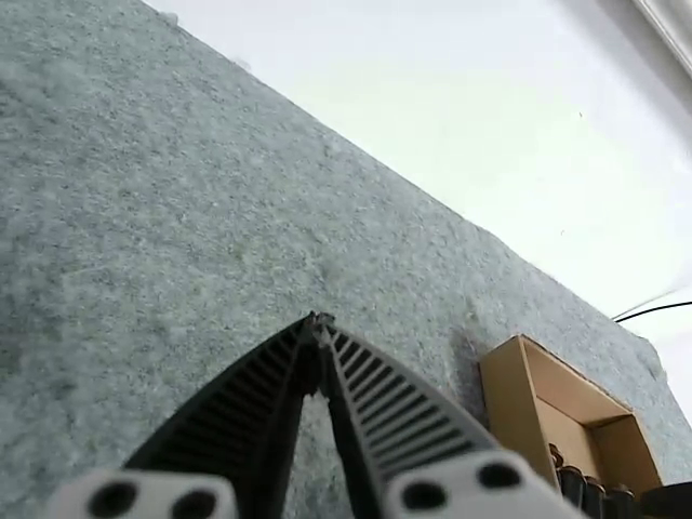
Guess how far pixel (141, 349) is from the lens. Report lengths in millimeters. Looks like 206 millimeters.
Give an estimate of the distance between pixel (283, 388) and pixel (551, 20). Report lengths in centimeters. About 41.2 centimeters apart.
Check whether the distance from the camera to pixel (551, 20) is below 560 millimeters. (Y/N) Y
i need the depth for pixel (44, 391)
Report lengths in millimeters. 173 millimeters, roughly.
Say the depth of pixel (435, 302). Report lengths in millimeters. About 389 millimeters.
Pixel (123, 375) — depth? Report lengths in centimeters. Close to 19.5 centimeters.
